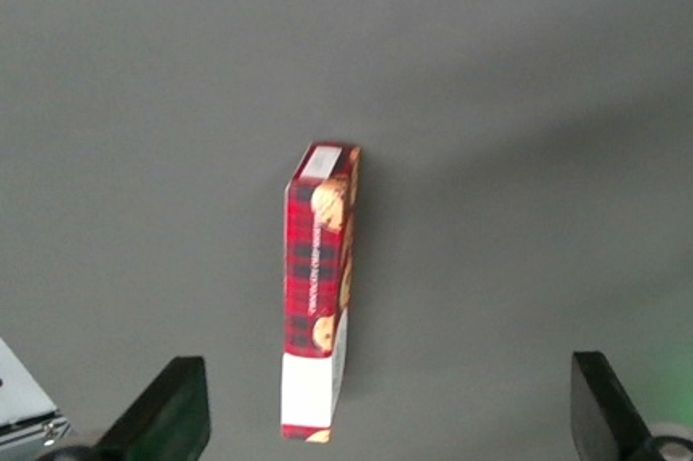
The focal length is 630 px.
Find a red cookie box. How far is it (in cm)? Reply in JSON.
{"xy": [318, 292], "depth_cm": 46.2}
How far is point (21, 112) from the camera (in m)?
0.504
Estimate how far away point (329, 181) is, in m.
0.442
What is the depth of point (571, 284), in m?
0.566
